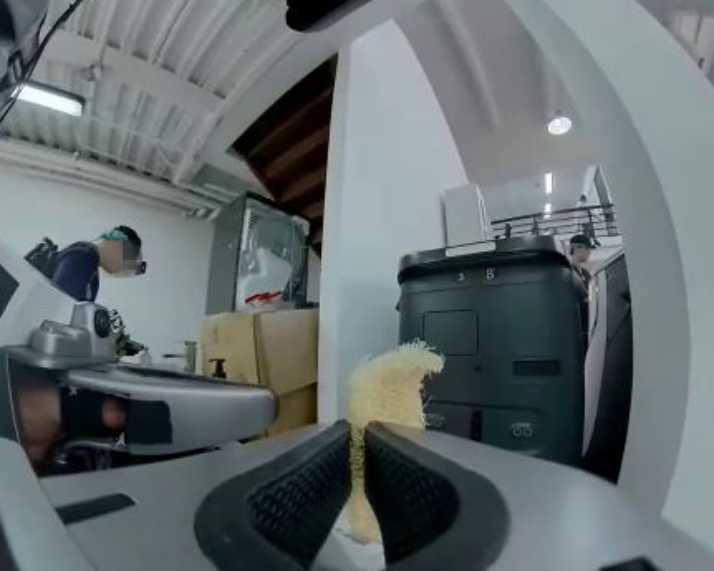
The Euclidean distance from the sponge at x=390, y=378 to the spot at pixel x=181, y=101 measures 2809 millimetres.
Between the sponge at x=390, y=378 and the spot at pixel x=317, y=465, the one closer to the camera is the spot at pixel x=317, y=465.
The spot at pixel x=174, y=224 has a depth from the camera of 3108 millimetres.
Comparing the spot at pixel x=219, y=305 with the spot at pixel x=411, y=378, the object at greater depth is the spot at pixel x=219, y=305.
